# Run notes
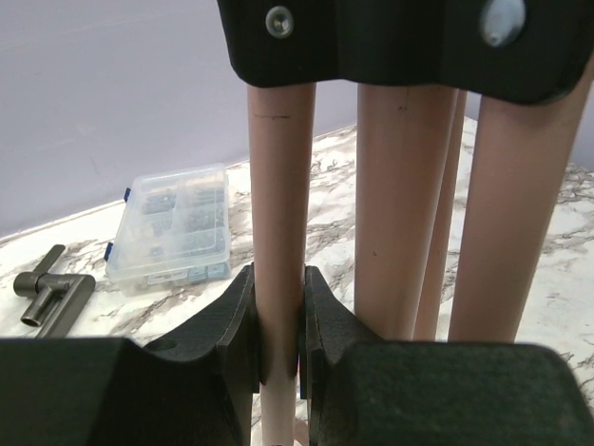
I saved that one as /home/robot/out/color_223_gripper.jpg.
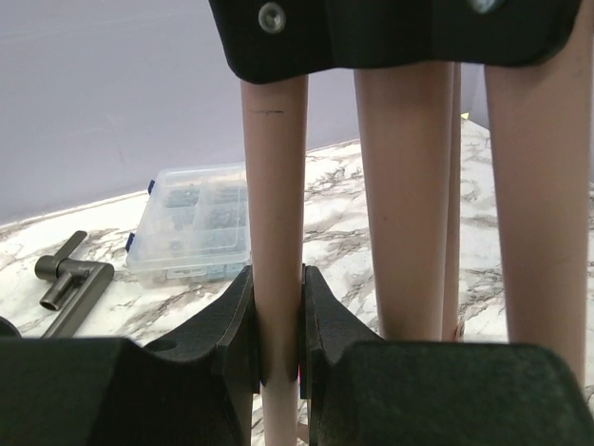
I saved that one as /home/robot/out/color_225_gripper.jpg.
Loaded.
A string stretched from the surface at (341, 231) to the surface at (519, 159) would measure 16.8 in.
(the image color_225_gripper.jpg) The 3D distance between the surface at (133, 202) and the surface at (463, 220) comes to 18.9 in.
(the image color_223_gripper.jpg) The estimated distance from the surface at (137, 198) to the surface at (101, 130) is 4.6 in.
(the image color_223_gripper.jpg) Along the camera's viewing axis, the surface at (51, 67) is 18.4 in out.
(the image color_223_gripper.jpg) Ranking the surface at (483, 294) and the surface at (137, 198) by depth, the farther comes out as the surface at (137, 198).
